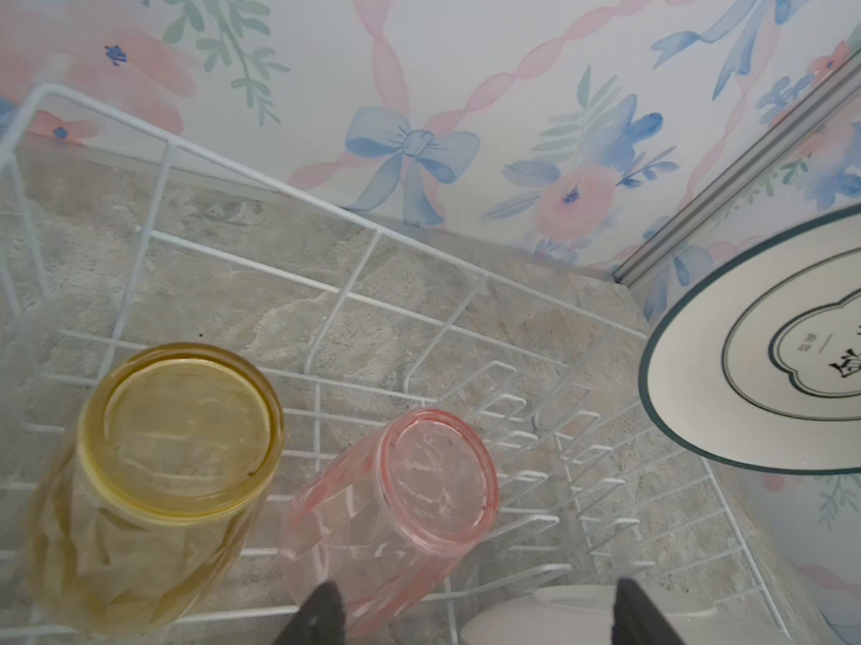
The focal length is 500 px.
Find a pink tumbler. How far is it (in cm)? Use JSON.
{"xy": [398, 509], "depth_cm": 20.3}
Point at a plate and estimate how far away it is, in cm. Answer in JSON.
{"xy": [830, 358], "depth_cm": 23.0}
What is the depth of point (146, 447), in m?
0.159
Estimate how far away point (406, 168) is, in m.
0.504
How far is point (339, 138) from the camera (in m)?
0.445
